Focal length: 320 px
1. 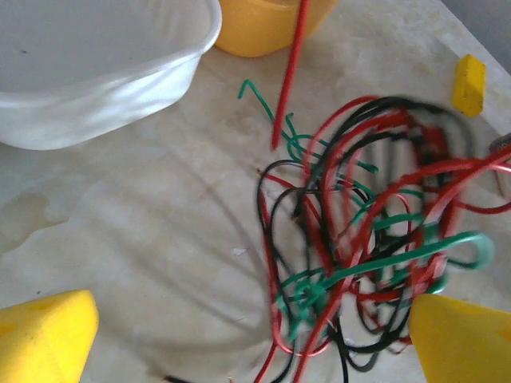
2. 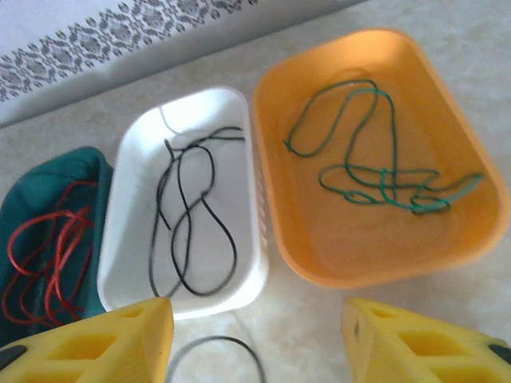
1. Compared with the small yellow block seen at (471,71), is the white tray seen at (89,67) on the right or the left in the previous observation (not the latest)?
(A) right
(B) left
B
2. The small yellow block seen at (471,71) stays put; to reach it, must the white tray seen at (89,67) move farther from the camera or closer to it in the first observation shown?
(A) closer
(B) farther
B
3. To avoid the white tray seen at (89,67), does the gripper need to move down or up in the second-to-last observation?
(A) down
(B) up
A
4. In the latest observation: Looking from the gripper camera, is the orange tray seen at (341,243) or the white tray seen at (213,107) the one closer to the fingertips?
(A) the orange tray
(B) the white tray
A
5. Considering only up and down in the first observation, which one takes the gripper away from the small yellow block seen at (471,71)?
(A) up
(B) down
B
